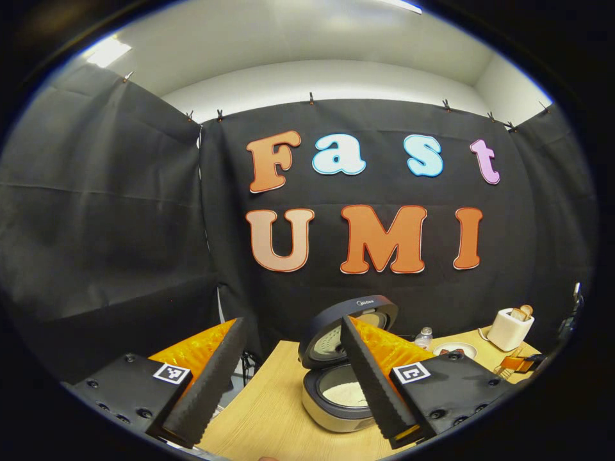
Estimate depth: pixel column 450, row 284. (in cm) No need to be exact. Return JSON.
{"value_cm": 74}
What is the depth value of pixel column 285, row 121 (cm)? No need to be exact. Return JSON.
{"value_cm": 89}
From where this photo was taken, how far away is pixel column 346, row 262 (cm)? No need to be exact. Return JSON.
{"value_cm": 82}
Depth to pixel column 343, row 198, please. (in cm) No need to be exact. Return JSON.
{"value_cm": 83}
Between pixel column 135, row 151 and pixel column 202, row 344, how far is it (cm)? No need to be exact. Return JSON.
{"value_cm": 85}
